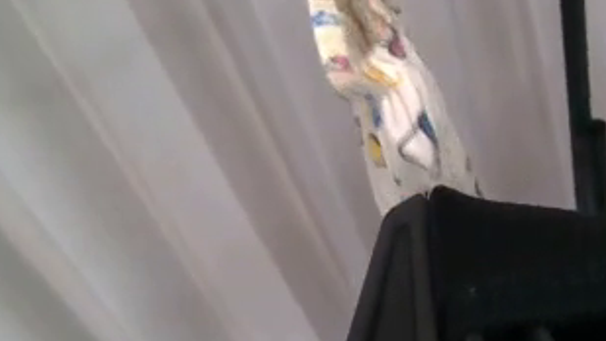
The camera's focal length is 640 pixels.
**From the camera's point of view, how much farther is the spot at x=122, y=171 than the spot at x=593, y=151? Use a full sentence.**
The offset in depth of the spot at x=122, y=171 relative to the spot at x=593, y=151 is 47.6 centimeters.

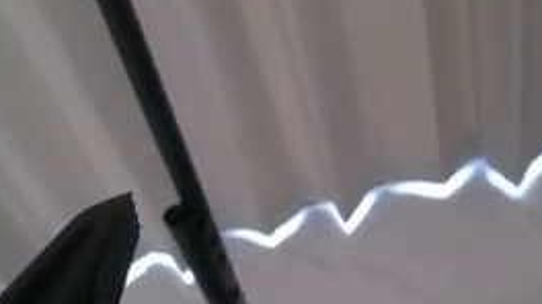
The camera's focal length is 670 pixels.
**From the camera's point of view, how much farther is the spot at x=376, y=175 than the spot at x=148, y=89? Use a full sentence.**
The offset in depth of the spot at x=376, y=175 relative to the spot at x=148, y=89 is 106.7 centimeters.

